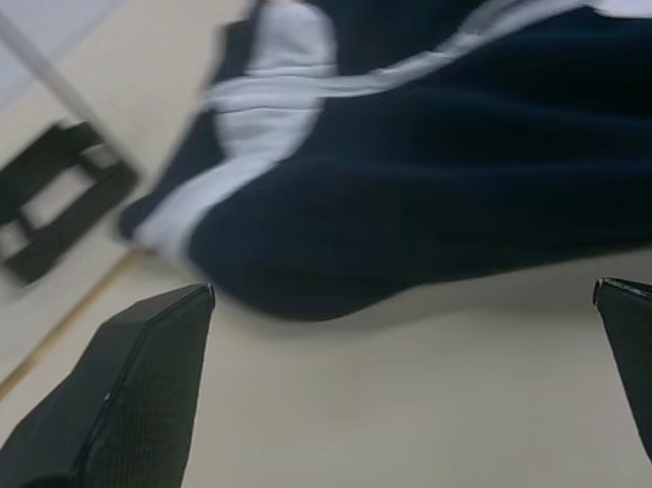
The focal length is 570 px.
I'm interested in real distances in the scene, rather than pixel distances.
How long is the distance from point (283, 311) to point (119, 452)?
0.515 ft

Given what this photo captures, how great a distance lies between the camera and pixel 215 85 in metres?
0.315

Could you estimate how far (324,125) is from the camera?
0.239 m

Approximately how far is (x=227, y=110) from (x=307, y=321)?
12.9 cm

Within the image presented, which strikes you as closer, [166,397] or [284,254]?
[166,397]

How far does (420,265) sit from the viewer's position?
188mm

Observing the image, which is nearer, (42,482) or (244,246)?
(42,482)

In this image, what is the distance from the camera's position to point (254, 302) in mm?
225

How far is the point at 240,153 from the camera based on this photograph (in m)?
0.273

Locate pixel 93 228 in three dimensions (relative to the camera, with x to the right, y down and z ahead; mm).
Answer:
(-136, -9, 335)

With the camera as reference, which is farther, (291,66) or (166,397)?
(291,66)

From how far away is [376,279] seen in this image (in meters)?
0.198

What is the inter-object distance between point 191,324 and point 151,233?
195mm

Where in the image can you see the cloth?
(456,202)

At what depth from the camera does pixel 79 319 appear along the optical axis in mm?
298

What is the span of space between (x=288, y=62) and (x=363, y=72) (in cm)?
4.2

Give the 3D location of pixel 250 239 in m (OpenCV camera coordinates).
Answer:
(-0.029, -0.002, 0.218)

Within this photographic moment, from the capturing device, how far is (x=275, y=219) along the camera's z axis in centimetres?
21.3
